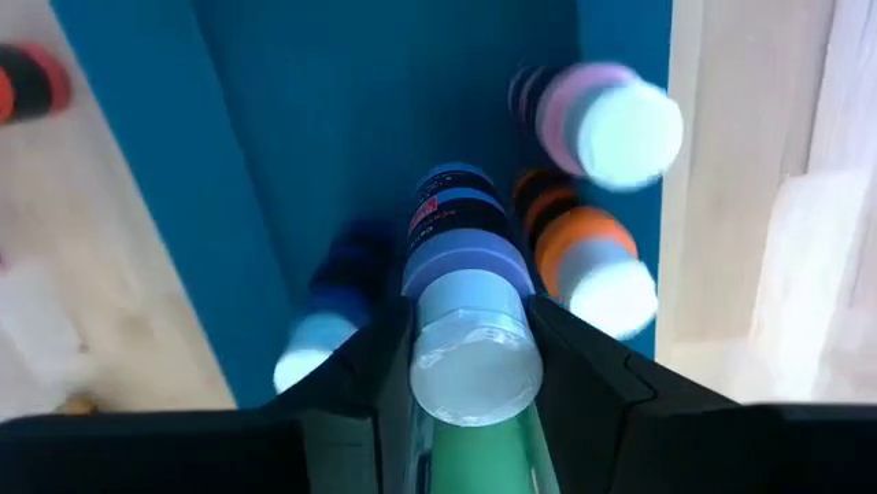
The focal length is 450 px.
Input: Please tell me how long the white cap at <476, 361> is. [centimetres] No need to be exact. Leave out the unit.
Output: 3
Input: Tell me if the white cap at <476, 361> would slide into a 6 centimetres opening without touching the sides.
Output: Yep
